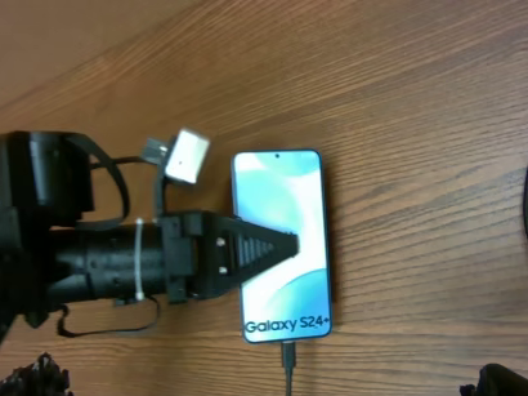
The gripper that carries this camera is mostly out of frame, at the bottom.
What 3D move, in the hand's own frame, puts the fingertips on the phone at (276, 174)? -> 3mm to the left, 35mm down and 276mm forward.
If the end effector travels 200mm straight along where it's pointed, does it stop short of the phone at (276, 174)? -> Yes.
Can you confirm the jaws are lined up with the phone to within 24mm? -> No.
